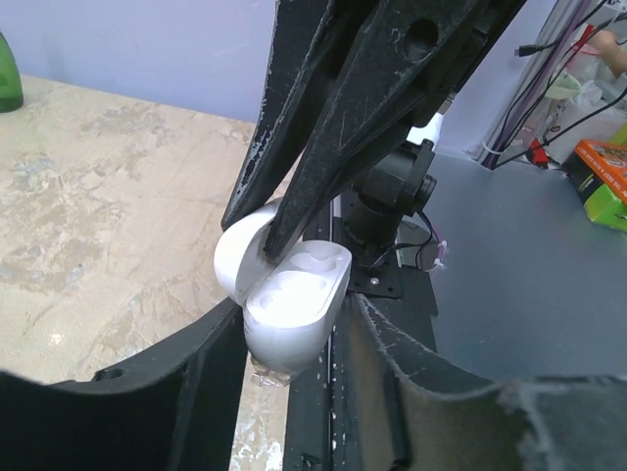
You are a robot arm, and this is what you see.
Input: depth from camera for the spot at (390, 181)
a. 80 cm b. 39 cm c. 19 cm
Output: b
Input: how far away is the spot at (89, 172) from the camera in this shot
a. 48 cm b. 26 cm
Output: a
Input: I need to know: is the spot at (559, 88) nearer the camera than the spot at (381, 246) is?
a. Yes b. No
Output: b
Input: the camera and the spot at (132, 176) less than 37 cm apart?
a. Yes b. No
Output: b
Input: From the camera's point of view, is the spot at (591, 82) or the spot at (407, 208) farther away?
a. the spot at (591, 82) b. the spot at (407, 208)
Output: a
